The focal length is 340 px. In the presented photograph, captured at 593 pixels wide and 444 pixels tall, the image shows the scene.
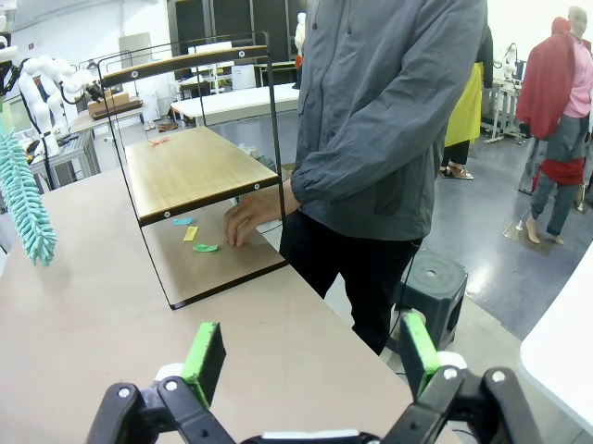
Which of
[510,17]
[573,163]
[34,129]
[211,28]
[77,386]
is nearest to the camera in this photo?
[77,386]

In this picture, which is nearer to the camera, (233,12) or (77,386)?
(77,386)

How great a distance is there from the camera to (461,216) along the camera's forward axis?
2.116 m

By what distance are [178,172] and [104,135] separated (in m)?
4.533

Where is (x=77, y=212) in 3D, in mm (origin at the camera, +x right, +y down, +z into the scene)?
(-608, -52, 786)

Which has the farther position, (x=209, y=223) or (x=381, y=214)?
(x=209, y=223)

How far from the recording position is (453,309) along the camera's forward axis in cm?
117.4

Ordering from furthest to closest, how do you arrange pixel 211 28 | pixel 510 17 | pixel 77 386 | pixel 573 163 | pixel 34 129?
1. pixel 211 28
2. pixel 510 17
3. pixel 34 129
4. pixel 573 163
5. pixel 77 386

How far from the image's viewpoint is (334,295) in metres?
1.497

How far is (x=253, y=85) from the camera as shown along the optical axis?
5.176 m

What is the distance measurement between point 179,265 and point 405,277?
0.794 meters

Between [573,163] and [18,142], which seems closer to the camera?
[18,142]

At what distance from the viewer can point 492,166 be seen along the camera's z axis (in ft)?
9.454

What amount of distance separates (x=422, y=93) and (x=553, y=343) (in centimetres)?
40.3

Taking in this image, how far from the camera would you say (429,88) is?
0.408 metres

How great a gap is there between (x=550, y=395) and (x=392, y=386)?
217 mm

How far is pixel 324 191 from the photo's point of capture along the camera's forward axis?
48.9cm

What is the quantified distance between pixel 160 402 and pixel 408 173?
0.517 m

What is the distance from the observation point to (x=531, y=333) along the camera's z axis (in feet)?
1.234

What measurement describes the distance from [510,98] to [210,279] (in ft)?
14.814

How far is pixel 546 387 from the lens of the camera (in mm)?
301

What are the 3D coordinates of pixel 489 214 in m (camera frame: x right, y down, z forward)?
(1.390, -0.122, 2.130)

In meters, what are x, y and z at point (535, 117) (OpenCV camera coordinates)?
(1.392, -0.667, 1.518)
